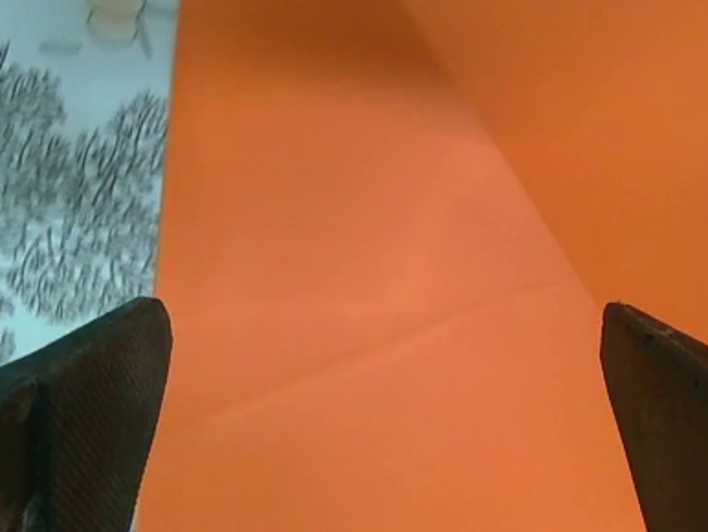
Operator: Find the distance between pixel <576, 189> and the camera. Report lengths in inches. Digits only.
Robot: 7.5
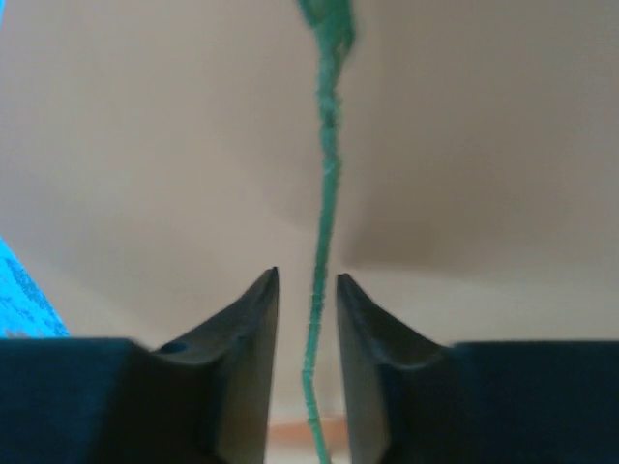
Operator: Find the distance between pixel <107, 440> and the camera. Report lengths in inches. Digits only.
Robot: 1.2
